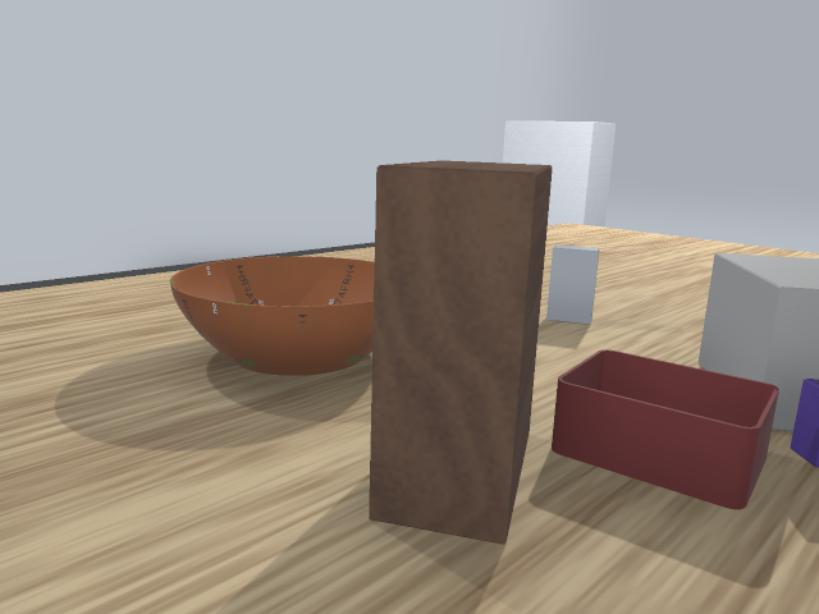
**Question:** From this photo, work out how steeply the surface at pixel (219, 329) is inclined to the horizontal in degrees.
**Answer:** 61 deg.

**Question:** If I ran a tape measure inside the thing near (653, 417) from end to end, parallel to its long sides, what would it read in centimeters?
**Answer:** 8.0 centimetres.

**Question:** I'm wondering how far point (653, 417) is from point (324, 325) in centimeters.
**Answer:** 17.1 centimetres.

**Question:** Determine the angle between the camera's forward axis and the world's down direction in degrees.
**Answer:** 76 deg.

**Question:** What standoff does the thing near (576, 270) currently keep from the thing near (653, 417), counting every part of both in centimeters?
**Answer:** 17.9 centimetres.

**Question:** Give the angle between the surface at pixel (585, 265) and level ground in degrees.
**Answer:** 90 deg.

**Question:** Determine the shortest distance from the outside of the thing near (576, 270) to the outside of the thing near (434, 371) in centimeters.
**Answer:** 22.3 centimetres.

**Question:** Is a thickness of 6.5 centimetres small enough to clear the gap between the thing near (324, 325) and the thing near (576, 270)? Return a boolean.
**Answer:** True

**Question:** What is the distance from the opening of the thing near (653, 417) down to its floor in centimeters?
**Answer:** 3.3 centimetres.

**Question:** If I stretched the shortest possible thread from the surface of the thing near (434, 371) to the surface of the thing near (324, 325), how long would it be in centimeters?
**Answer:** 5.3 centimetres.

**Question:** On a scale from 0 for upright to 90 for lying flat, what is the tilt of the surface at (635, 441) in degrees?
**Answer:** 0 deg.

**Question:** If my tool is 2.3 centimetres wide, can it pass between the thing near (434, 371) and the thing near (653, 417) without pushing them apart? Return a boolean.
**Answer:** False

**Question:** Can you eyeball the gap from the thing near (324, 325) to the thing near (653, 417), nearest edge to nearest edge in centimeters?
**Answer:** 11.1 centimetres.

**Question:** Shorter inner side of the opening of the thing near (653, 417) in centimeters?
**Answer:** 6.0 centimetres.

